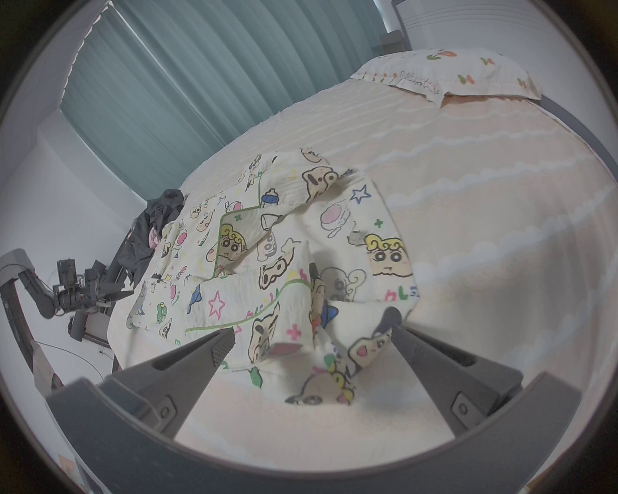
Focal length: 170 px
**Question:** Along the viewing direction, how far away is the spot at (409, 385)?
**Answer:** 7.3 centimetres.

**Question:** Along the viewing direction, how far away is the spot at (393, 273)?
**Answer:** 11.5 centimetres.

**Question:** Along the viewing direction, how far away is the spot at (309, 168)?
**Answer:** 16.9 centimetres.

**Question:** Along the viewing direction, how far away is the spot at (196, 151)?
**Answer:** 134.9 centimetres.

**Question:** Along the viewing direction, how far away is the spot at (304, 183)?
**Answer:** 17.4 centimetres.

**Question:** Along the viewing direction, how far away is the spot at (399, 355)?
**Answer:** 8.7 centimetres.

